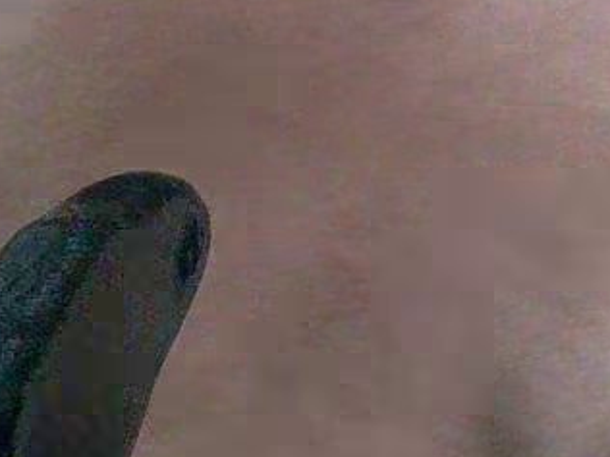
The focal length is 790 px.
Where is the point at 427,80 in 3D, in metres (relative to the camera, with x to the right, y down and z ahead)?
(0.070, -0.084, 0.437)

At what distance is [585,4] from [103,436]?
0.45 metres

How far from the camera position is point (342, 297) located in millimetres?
388

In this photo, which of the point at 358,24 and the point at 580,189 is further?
the point at 358,24

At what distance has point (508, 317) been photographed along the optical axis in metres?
0.38

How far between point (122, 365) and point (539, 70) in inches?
15.49

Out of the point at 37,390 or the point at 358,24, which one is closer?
the point at 37,390

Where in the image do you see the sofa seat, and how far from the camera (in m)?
(390, 118), 0.427 m

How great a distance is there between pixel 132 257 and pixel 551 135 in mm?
362

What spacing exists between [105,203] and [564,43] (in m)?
0.41

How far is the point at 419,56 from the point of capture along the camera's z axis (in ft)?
1.47

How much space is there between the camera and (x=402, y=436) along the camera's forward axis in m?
0.37

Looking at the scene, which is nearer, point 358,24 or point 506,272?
point 506,272

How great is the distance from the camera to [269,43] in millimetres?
472

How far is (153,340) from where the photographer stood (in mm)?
93

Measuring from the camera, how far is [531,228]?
1.274ft

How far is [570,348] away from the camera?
0.37 m

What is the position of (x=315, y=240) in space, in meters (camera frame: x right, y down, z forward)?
(0.006, 0.005, 0.401)
